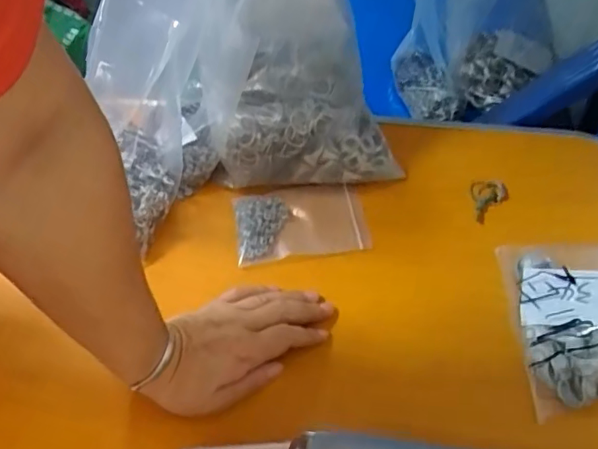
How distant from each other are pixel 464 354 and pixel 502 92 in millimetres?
385

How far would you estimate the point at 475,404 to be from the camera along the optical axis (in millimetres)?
401

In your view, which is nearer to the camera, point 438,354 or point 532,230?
point 438,354

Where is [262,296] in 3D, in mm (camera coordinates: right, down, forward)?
(-29, 58, 425)

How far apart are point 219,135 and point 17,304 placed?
0.229m

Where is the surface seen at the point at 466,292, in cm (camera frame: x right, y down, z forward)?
(14.2, 5.8, 45.1)

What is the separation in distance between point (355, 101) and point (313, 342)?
22.3cm

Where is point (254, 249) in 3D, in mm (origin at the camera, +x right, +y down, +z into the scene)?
(-40, 22, 480)

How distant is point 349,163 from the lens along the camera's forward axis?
1.642 ft

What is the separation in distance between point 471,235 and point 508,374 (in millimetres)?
129

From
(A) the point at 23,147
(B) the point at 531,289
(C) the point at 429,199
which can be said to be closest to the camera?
(A) the point at 23,147

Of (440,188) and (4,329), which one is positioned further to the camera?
(440,188)

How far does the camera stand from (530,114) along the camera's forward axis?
53.3 cm

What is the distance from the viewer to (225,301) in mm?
428

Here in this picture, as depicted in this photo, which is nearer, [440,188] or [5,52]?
[5,52]

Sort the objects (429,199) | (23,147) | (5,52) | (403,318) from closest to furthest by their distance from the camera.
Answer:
(5,52) < (23,147) < (403,318) < (429,199)

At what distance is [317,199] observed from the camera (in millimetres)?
511

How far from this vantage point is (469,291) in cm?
45.2

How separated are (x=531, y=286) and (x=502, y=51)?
1.225 feet

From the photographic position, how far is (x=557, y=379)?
1.238 feet

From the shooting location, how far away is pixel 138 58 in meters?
0.519

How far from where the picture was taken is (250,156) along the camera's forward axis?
49.3cm

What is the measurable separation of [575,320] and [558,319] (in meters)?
0.012
